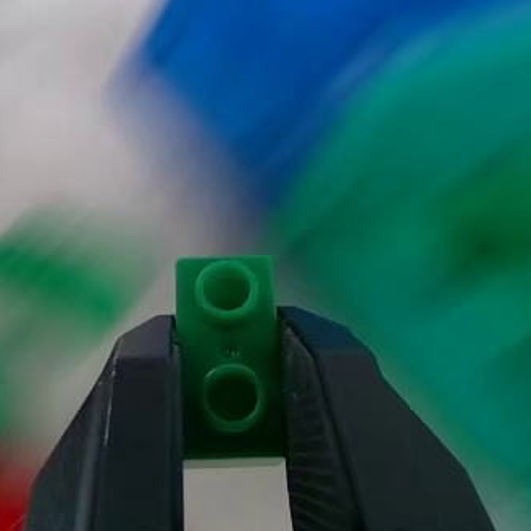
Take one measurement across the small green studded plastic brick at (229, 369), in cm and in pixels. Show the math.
Physical size ≈ 2.9 cm
Edges: (222, 259), (235, 457)
Size in pixels = sqrt((235 - 222)^2 + (457 - 259)^2) = 198 px
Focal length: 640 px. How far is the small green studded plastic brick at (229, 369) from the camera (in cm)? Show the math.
Depth = focal length * physical size / size in pixels = 640 * 2.9 / 198 = 9.4 cm
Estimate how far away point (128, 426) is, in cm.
6.6
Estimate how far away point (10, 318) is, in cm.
22.7
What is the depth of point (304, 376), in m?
0.08
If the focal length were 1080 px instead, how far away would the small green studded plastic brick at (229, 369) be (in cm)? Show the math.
Depth = focal length * physical size / size in pixels = 1080 * 2.9 / 198 = 15.8 cm
